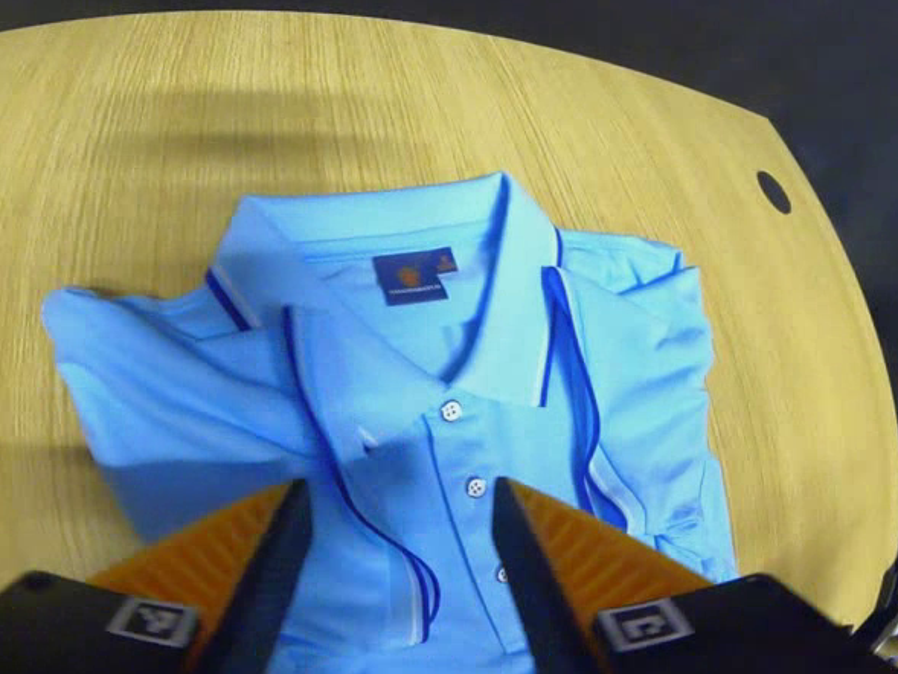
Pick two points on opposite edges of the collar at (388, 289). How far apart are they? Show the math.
Actual size ≈ 14.8 cm
Edges: (215, 292), (542, 288)
Apparent size = √((542 - 215)² + (292 - 288)²) = 327 px
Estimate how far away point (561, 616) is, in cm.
7.2
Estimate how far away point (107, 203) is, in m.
0.200
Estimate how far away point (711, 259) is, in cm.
30.0
